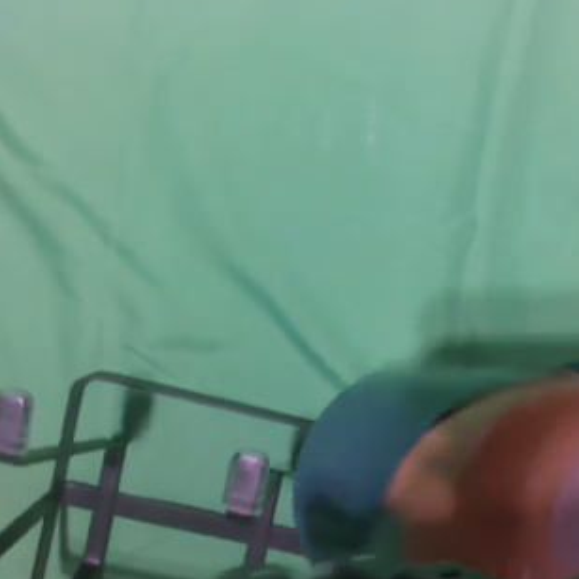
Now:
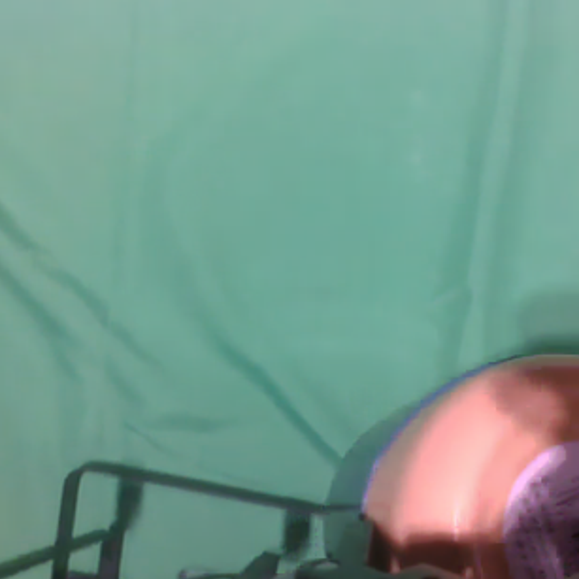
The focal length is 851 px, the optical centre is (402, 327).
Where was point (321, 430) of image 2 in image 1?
[322, 351]
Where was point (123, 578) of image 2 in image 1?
[123, 489]
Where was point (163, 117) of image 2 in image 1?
[172, 32]
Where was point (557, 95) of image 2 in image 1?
[564, 28]
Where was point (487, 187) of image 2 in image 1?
[493, 117]
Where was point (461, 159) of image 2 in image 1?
[469, 87]
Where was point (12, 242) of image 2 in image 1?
[13, 153]
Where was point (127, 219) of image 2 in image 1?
[132, 134]
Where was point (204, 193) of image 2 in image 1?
[212, 111]
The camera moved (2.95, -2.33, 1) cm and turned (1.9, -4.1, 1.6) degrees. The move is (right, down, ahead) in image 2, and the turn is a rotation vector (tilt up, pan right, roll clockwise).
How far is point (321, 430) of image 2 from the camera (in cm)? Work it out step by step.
Same point in image 1: (322, 351)
Lens distortion: small
Without the rotation = (322, 351) rotated by (-1.9, 4.1, -1.6) degrees = (384, 381)
Parallax in x = 384 − 321 = 63 px
Pixels from centre = 384 − 402 = -18 px
Depth = (focal length × move right − pixels from centre × move ahead) ÷ parallax = (851 × 2.95 − (-18) × 1) ÷ 63 = (2510.45 − (-18)) ÷ 63 = 2528.45 ÷ 63 = 40.1 cm
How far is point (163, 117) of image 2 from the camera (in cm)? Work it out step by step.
Same point in image 1: (172, 32)
Lens distortion: small
Without the rotation = (172, 32) rotated by (-1.9, 4.1, -1.6) degrees = (231, 73)
Parallax in x = 231 − 163 = 68 px
Pixels from centre = 231 − 402 = -171 px
Depth = (focal length × move right − pixels from centre × move ahead) ÷ parallax = (851 × 2.95 − (-171) × 1) ÷ 68 = (2510.45 − (-171)) ÷ 68 = 2681.45 ÷ 68 = 39.4 cm
